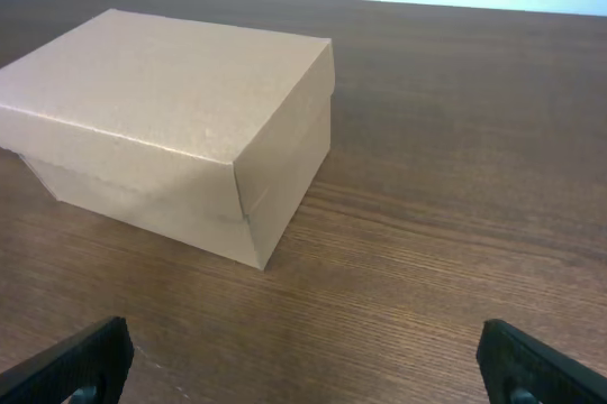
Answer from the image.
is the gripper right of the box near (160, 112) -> Yes
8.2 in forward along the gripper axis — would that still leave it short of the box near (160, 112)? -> No
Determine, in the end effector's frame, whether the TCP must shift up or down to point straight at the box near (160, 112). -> Up
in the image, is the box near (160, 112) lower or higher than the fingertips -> Higher
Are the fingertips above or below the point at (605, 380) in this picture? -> Above
